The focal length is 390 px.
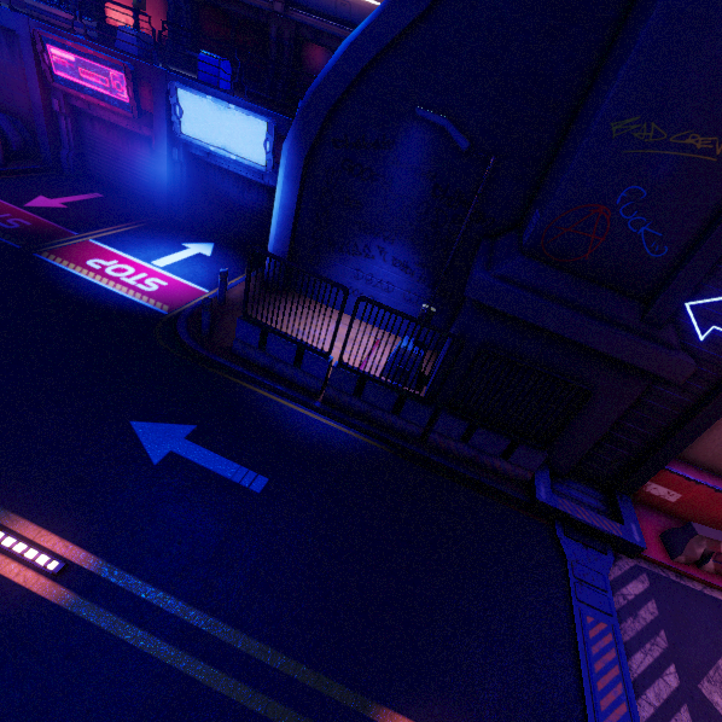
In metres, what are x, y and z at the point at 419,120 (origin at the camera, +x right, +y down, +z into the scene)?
(1.48, -6.00, 9.70)

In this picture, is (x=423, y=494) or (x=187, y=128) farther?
(x=187, y=128)

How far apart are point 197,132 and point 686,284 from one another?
14.5 meters

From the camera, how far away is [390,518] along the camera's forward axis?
7.47 metres

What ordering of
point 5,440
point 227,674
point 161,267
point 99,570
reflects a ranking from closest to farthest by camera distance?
point 227,674 → point 99,570 → point 5,440 → point 161,267

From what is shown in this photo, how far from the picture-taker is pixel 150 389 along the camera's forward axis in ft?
27.7

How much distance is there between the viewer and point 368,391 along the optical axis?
29.2ft

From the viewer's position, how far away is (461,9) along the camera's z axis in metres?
8.45

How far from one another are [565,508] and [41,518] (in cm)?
965

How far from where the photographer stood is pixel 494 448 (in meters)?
8.69

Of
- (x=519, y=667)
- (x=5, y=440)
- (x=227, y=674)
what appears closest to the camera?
(x=227, y=674)

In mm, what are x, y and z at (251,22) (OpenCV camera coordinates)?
(-4652, -14519, 16947)

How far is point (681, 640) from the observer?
705cm

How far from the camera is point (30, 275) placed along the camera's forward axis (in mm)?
10390

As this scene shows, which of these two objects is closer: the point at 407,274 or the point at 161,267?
the point at 407,274

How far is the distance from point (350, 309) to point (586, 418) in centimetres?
758

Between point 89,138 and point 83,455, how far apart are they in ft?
49.3

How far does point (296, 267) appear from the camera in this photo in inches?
322

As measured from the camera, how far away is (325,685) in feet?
16.9

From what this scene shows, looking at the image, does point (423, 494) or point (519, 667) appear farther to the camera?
point (423, 494)

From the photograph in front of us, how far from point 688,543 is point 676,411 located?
2920 millimetres

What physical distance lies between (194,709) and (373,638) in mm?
2459

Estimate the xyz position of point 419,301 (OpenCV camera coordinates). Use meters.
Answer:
(1.84, -1.85, 11.99)
